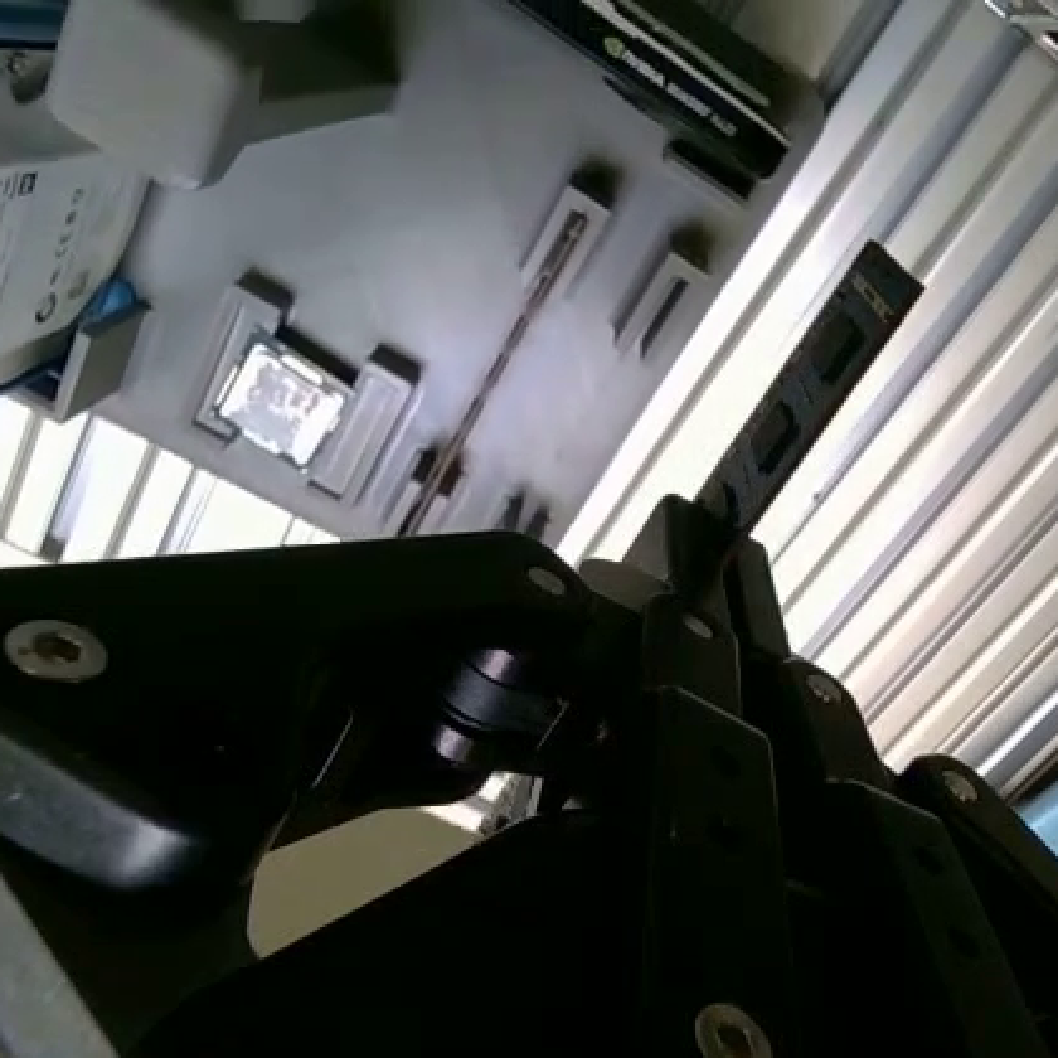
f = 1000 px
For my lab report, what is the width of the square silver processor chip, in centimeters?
3.6cm
